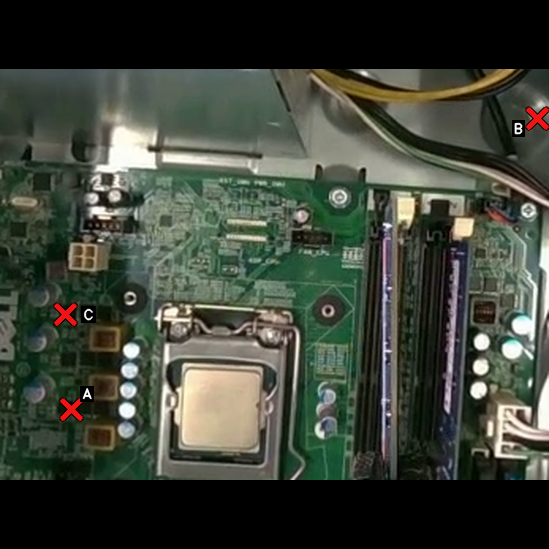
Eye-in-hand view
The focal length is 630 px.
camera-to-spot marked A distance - 25.1 cm
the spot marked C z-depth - 24.9 cm
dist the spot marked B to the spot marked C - 19.9 cm
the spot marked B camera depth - 23.8 cm
